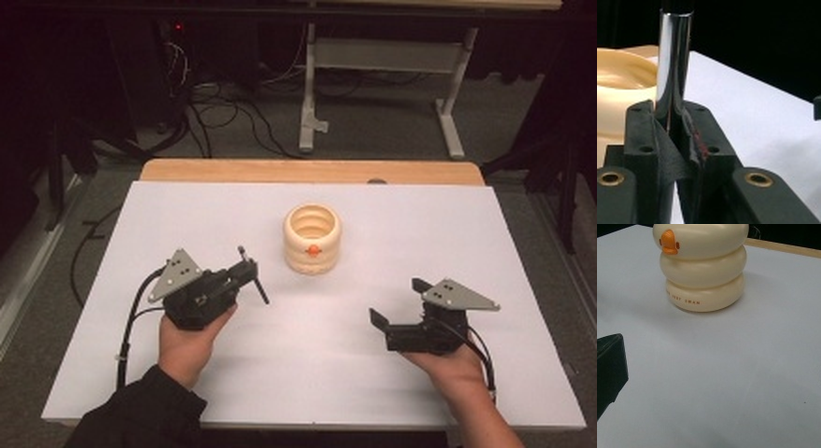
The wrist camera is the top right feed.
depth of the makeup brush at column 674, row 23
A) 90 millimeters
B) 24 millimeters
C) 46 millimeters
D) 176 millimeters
A)
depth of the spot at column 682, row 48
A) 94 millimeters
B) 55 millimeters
A)
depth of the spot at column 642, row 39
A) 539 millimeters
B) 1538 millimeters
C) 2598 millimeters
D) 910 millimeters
B)
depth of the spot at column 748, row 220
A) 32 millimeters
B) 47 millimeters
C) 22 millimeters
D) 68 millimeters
D)
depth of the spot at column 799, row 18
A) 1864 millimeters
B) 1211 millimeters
B)
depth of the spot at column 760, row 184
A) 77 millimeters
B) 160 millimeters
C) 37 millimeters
A)
